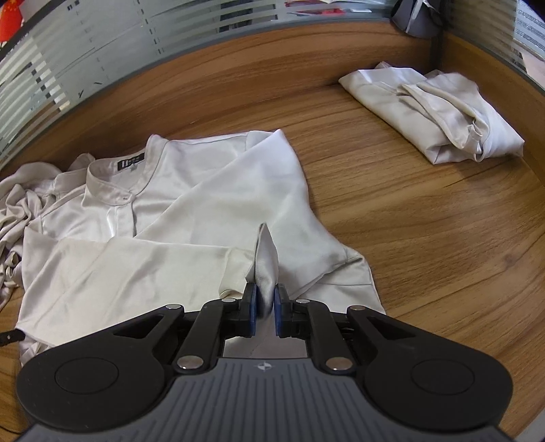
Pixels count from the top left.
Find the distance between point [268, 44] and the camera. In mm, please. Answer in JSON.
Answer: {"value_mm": 338}
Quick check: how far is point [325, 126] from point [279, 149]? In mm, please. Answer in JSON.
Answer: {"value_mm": 98}
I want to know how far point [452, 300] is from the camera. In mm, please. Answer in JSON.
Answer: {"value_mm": 187}
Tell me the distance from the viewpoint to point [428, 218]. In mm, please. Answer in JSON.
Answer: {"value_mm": 239}
